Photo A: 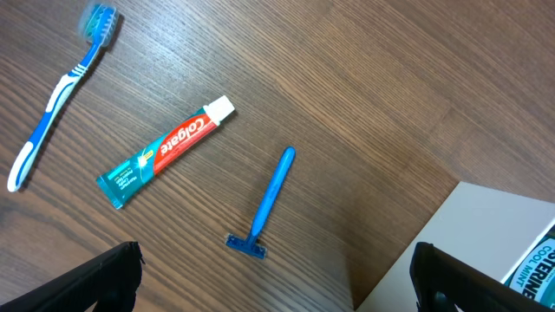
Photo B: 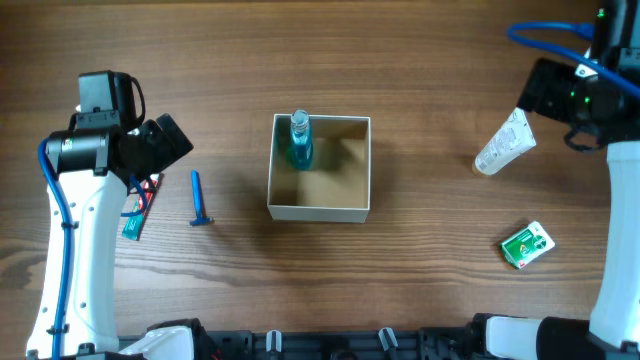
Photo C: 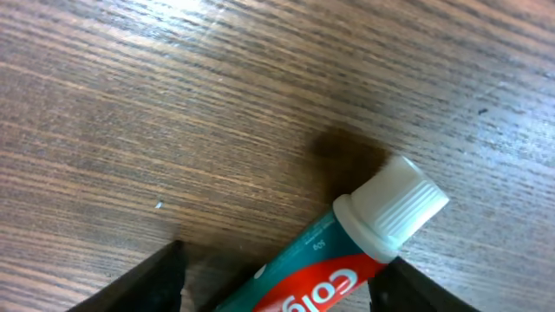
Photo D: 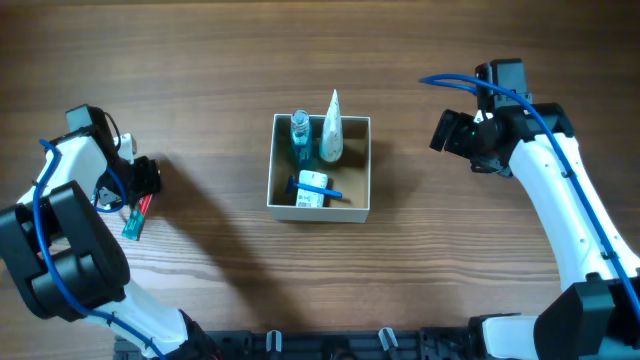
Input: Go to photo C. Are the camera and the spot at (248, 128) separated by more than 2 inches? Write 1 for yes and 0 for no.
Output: 1
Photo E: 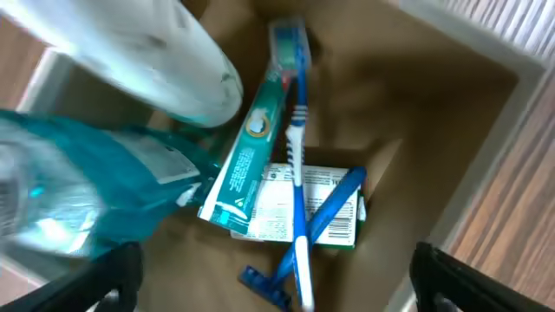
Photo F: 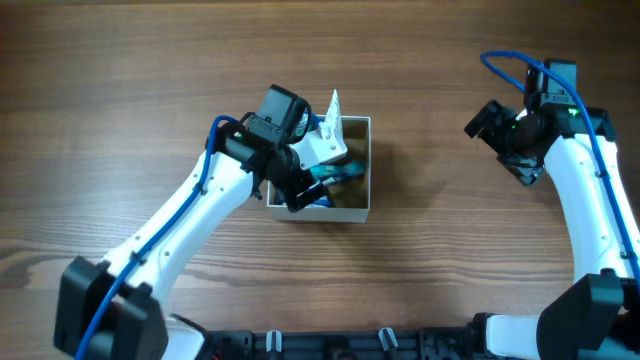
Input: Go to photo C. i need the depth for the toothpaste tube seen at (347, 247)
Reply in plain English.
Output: The depth is 3 inches.
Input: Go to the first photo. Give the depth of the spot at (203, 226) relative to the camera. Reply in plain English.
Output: I'd say 11 inches.
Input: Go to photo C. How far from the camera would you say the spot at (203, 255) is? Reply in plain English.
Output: It's 4 inches away.
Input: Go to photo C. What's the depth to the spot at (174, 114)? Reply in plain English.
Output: I'd estimate 3 inches.
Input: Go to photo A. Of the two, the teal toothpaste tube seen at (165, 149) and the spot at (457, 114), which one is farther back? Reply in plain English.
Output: The spot at (457, 114) is further away.
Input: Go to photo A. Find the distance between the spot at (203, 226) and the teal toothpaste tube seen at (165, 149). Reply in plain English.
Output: ~3 inches
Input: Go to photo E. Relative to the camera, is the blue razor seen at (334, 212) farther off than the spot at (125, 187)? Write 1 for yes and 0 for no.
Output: 1
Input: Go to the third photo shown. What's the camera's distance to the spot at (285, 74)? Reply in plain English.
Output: The spot at (285, 74) sits about 3 inches away.
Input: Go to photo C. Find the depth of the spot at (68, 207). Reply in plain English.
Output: It's 3 inches away.
